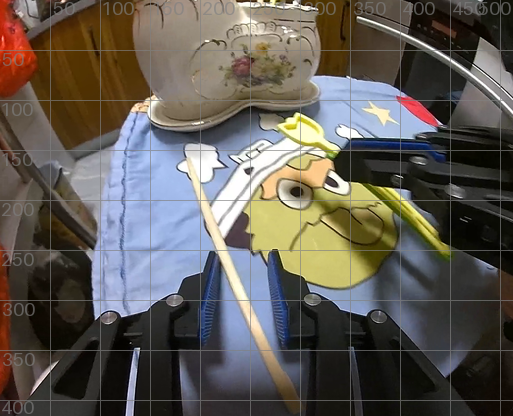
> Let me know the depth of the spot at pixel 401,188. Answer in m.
About 0.08 m
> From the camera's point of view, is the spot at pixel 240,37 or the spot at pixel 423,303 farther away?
The spot at pixel 240,37
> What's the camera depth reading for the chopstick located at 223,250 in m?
About 0.13 m
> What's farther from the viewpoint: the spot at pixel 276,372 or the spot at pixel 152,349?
The spot at pixel 276,372
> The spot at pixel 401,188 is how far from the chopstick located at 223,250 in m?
About 0.10 m
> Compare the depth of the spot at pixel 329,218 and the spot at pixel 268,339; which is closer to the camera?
The spot at pixel 268,339
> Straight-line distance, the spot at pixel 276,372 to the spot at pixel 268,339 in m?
About 0.02 m
